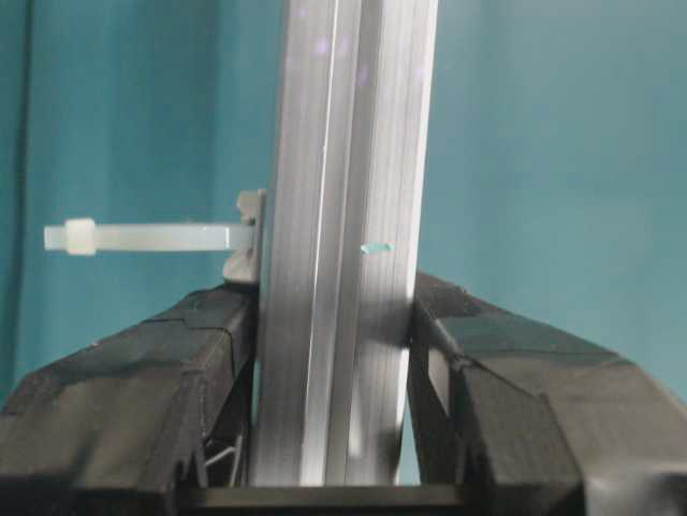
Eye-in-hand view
(1) What depth would a depth sensor at the camera report for the spot at [378, 112]? [cm] Round it.
Solution: 12 cm
(2) Estimate the real-world distance between the spot at [312, 226] and the spot at [397, 297]. [cm] Round it.
Solution: 2 cm
(3) Could you tell me how far apart the spot at [381, 212] and the spot at [316, 125] really are? [cm] Round it.
Solution: 2 cm
(4) depth of the spot at [296, 384]
[cm] Round it.
Solution: 13 cm
(5) How far is it from the spot at [296, 384] over to the spot at [378, 112]? [cm] Round it.
Solution: 5 cm
(6) how about the spot at [381, 212], is it farther than 24 cm from the camera
Solution: No
(7) What's the distance from my viewpoint to the spot at [330, 243]? [cm] Round it.
Solution: 12 cm
(8) Find out if the spot at [397, 297] is farther than 8 cm from the camera
Solution: Yes
